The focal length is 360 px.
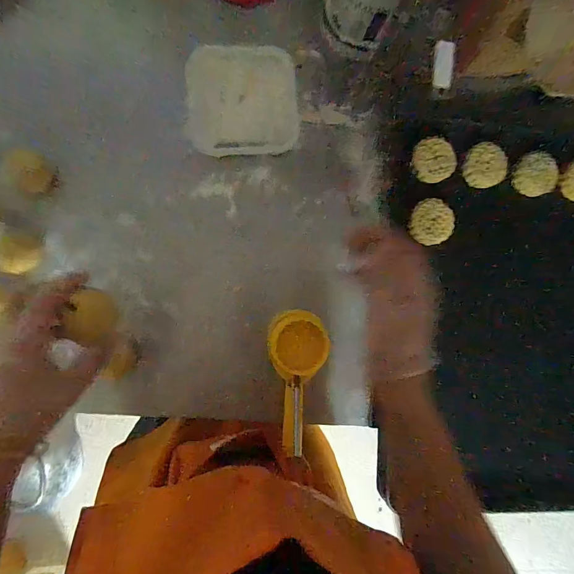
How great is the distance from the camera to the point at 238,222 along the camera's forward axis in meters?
0.60

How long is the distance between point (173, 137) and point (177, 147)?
15 mm

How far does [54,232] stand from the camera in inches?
21.16

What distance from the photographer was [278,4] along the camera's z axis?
0.51 meters

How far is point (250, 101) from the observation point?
22.14 inches

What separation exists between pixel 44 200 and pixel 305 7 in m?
0.47

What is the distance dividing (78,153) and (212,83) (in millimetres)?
225

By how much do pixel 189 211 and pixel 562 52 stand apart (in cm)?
58.2

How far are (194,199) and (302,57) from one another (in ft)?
0.90

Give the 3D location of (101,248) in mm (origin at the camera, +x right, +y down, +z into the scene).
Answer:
(-283, -59, 554)

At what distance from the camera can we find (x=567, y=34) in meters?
0.49

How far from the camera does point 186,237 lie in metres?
0.59

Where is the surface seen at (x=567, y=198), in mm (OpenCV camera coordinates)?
(457, -145, 590)

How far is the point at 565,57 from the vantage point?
501 millimetres

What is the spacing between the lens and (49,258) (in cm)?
53.1

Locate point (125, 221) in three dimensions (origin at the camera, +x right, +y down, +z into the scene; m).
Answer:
(-0.251, -0.103, 0.564)

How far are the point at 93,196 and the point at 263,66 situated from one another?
0.33 m

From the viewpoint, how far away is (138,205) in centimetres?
56.8
